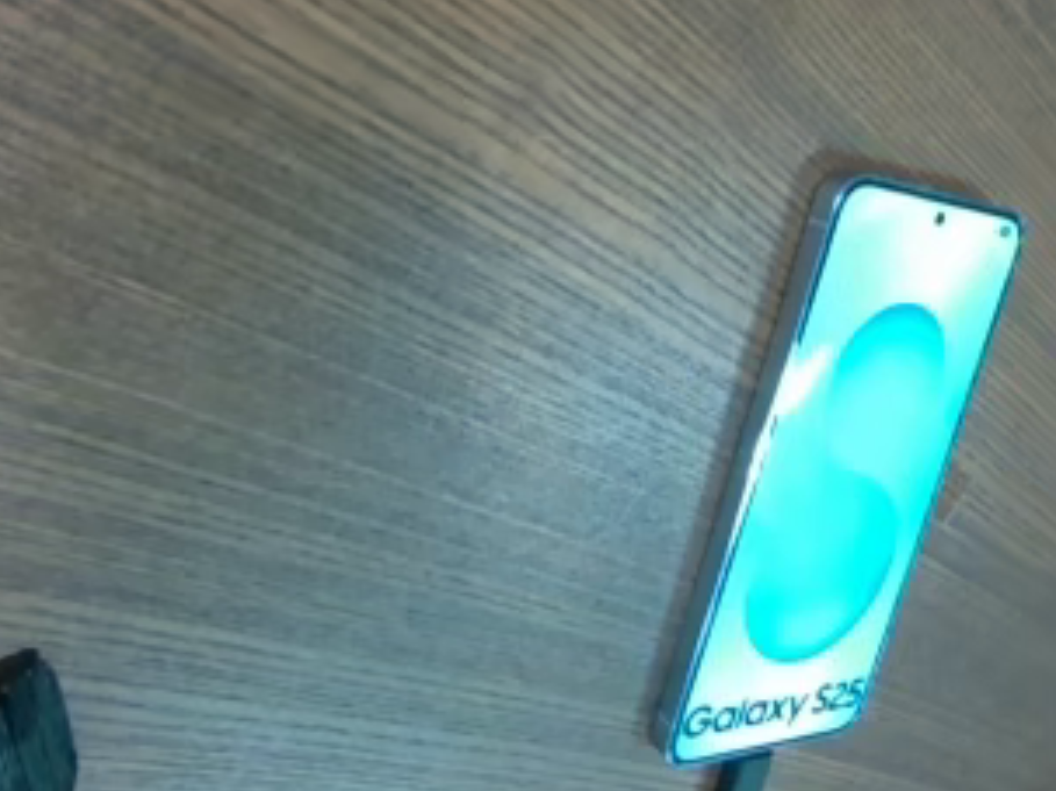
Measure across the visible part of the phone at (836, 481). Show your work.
Real size: about 14.5 cm
Endpoints: (753, 750), (928, 191)
Size in pixels = sqrt((928 - 753)^2 + (750 - 191)^2) = 586 px
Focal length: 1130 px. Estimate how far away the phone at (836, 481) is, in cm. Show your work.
Distance = focal length * real size / size in pixels = 1130 * 14.5 / 586 = 28.0 cm
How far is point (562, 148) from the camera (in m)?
0.201
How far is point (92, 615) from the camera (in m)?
0.176
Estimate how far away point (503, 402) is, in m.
0.211
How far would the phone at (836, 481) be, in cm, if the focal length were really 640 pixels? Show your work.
Distance = focal length * real size / size in pixels = 640 * 14.5 / 586 = 15.8 cm
